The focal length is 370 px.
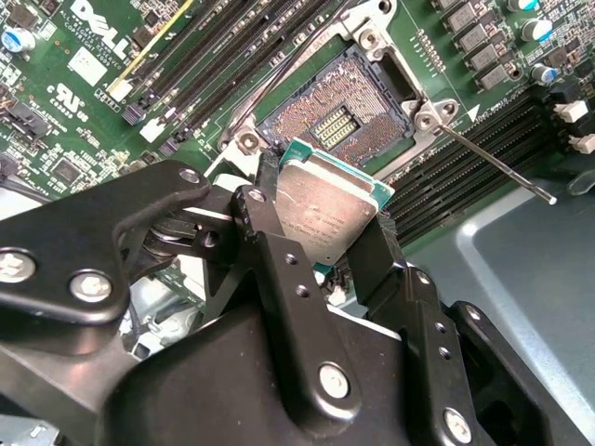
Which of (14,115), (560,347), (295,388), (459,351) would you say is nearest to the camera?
(295,388)

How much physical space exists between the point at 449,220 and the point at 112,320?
0.188 meters

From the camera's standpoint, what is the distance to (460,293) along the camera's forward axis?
7.05 inches

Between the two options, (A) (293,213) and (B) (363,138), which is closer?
(A) (293,213)

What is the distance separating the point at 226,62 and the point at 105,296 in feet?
0.420

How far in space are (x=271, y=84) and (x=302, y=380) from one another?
12.3 centimetres

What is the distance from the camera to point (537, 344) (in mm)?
143

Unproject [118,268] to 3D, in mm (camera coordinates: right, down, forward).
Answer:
(-33, 9, 69)

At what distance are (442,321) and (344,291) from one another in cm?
11.9

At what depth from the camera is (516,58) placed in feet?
0.535

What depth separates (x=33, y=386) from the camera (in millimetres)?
58

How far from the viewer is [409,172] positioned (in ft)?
0.626

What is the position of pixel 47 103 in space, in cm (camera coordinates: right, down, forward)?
(-11.7, -5.5, 17.1)

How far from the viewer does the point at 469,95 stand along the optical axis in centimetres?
17.2

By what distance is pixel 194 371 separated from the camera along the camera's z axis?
0.201 ft

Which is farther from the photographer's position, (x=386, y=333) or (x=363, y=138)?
(x=363, y=138)

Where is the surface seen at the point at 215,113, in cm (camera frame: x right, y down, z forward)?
(-3.8, -5.1, 17.4)

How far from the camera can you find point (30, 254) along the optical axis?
0.062 m

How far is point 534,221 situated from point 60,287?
0.204m

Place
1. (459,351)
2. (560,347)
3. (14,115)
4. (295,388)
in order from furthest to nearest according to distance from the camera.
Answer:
(14,115) > (560,347) > (459,351) > (295,388)

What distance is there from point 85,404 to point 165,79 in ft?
0.463

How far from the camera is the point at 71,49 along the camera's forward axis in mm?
159
